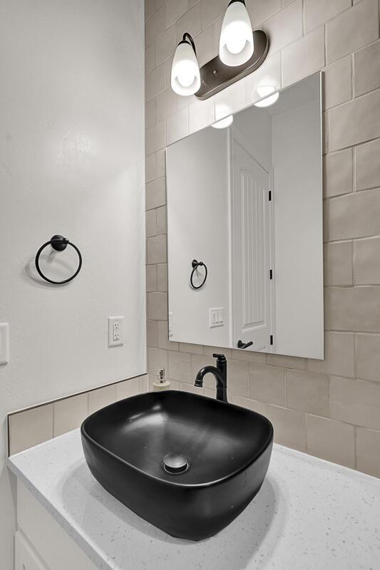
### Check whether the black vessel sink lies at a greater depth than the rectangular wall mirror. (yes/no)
No.

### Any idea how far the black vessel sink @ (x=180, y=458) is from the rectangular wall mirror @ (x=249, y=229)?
68.6 cm.

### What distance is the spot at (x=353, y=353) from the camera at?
94.0 cm.

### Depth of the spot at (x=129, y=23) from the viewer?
140.9 cm.

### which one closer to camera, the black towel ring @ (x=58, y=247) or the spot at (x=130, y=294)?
The black towel ring @ (x=58, y=247).

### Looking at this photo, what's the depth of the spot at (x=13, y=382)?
106.5 cm.

